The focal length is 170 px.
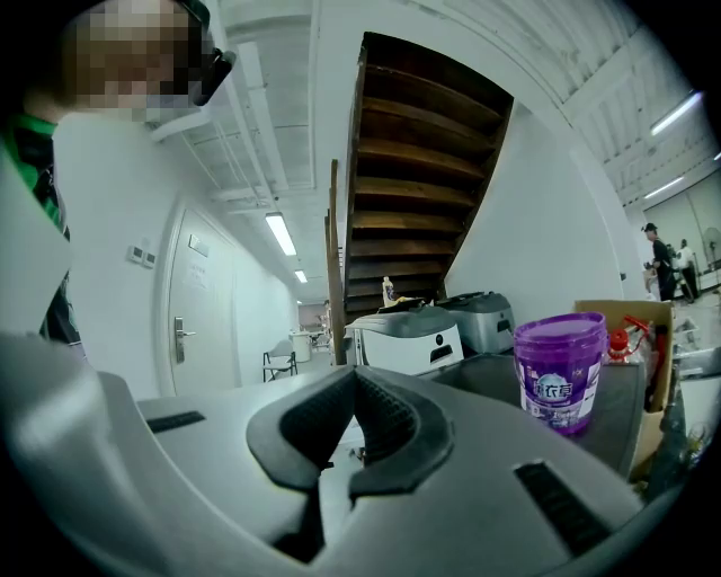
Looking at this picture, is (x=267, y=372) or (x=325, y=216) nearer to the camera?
(x=325, y=216)

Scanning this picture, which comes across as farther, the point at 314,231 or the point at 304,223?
the point at 314,231

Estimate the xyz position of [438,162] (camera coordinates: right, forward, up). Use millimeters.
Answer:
(611, 1063, 932)

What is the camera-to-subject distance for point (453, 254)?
178.2 centimetres

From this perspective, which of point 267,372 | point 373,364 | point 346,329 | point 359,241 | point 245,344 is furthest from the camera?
point 267,372

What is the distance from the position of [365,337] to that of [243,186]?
1872mm

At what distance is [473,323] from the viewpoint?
3.490 ft

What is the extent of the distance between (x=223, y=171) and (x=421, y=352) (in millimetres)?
2354

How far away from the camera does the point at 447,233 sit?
5.396 ft

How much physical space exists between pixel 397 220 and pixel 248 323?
2.37m

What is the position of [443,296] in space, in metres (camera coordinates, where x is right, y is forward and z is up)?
(1.156, 2.177, -0.166)

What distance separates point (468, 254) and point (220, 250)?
2.79 metres

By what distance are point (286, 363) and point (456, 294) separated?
2.85m

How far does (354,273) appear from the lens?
1758 millimetres

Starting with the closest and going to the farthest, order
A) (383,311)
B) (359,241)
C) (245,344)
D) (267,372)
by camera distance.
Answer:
(383,311) < (359,241) < (245,344) < (267,372)

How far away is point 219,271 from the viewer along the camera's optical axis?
1.59 m

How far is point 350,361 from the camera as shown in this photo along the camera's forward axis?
1077mm

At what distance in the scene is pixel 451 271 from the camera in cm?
197.8

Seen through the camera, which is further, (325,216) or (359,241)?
(325,216)

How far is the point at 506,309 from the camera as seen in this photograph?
106.0 centimetres

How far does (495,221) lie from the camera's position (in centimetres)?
126.9

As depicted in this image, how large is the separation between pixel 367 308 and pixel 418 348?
4.808 feet

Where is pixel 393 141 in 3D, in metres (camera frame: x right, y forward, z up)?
(0.254, 1.005, 1.042)
